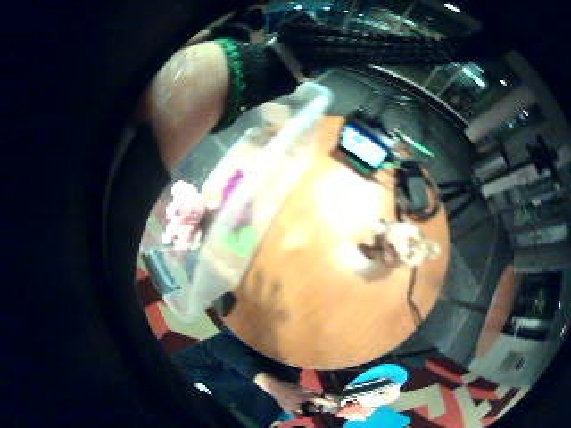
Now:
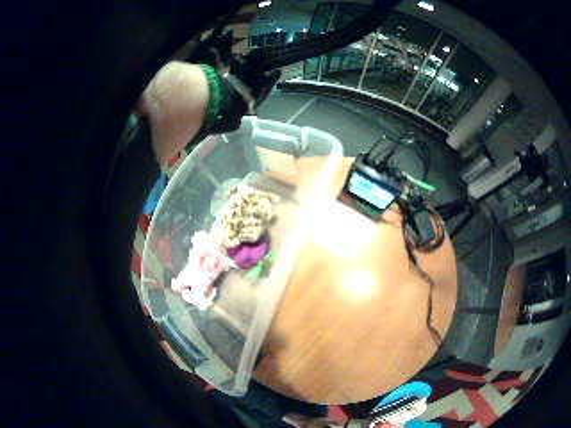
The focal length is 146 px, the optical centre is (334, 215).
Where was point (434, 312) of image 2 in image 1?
[417, 287]
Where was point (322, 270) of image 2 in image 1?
[306, 218]
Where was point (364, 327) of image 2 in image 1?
[341, 285]
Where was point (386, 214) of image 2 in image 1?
[378, 174]
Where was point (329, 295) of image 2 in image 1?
[309, 244]
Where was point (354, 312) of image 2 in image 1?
[332, 267]
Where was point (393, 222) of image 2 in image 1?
[384, 182]
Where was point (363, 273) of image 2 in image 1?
[346, 228]
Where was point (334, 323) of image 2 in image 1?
[311, 275]
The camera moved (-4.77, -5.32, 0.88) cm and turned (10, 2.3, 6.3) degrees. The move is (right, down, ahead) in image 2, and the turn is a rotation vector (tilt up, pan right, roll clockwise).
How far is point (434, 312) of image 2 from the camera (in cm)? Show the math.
Same point in image 1: (417, 287)
Lens distortion: too large to triangulate
Depth by eye ≈ 30.2 cm
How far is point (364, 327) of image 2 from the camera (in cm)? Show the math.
Same point in image 1: (341, 285)
Lens distortion: too large to triangulate
Depth by eye ≈ 27.7 cm
